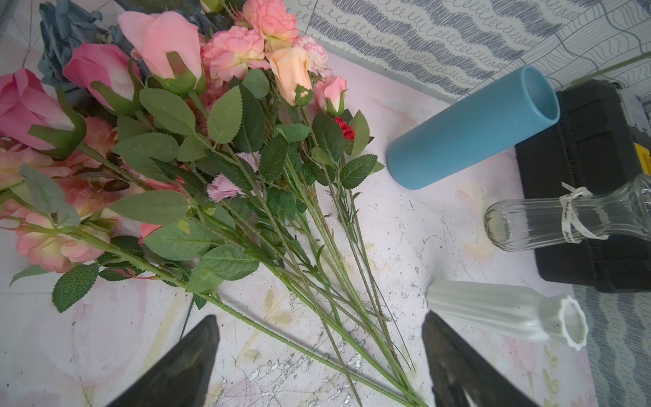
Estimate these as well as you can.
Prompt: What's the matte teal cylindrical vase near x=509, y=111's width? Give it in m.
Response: About 0.081 m

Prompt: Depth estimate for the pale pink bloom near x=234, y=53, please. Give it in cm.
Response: About 22.0 cm

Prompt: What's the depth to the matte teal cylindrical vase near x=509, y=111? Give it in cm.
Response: About 25.4 cm

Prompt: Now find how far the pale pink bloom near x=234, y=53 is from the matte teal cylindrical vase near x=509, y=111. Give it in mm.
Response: About 299 mm

